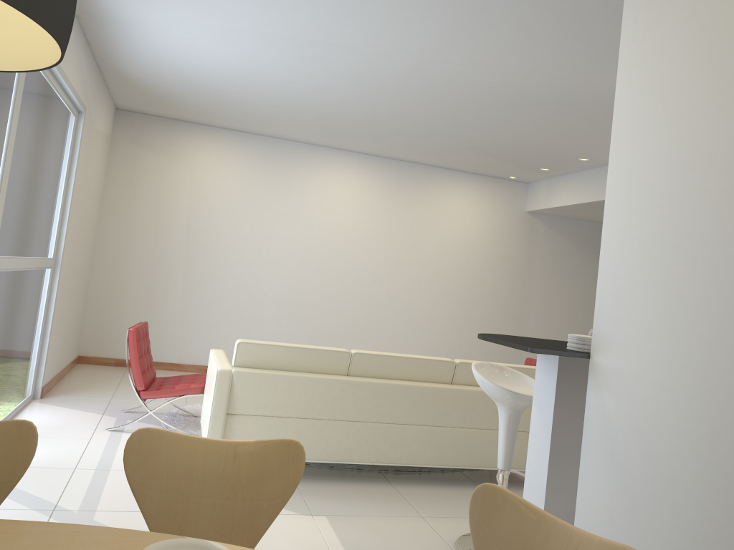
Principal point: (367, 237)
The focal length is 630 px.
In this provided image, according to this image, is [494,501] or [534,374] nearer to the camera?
[494,501]

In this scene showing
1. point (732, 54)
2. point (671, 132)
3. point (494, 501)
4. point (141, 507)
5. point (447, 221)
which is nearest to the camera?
point (494, 501)

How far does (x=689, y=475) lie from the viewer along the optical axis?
2035 millimetres

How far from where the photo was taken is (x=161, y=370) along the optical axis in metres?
7.96

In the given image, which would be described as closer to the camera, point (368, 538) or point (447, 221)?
point (368, 538)

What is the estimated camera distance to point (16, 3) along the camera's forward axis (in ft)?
2.88

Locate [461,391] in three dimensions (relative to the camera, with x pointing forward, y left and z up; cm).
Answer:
(450, -67, -109)

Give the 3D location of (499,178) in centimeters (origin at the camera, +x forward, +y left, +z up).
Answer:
(944, -197, 88)

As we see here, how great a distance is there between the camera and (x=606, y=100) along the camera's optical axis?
17.9ft

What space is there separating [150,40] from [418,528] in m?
4.30

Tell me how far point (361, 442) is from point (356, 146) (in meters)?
4.88

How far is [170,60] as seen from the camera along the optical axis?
5.80m

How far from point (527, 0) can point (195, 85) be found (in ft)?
12.6

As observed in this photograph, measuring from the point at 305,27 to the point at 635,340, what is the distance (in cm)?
332

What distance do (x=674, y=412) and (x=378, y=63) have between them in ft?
12.5

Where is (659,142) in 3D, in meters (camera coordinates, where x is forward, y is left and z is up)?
(2.38, -1.10, 0.36)

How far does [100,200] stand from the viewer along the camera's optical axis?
7.76m

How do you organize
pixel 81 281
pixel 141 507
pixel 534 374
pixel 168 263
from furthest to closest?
pixel 168 263
pixel 81 281
pixel 534 374
pixel 141 507

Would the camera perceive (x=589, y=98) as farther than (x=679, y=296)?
Yes

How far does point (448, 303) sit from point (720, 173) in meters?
7.14

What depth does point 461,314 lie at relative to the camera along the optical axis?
362 inches

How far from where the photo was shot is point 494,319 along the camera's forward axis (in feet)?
30.6

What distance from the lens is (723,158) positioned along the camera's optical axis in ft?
6.82
